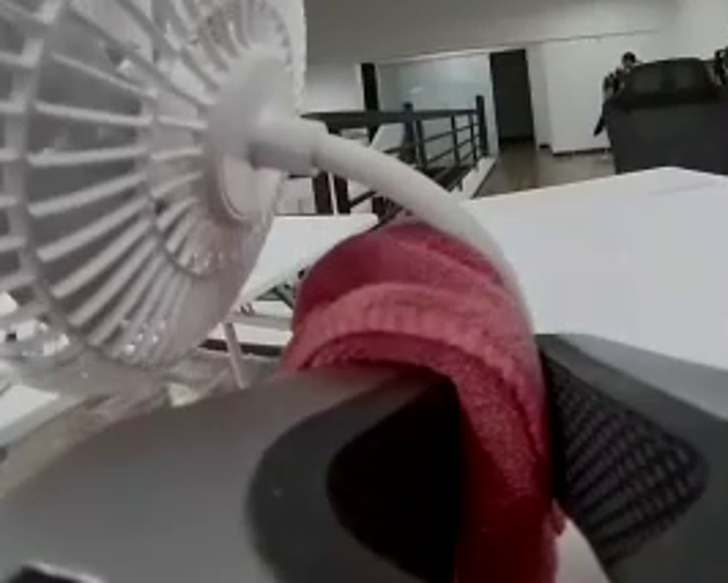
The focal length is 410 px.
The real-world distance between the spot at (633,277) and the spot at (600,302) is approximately sixty-two millimetres.
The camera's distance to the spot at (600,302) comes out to three hundred forty-four millimetres.
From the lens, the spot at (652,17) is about three thousand two hundred eighty-six millimetres away.
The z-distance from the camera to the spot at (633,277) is three hundred sixty-five millimetres.
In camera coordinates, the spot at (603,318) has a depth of three hundred eighteen millimetres.
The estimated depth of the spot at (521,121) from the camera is four thousand six hundred ninety-five millimetres.
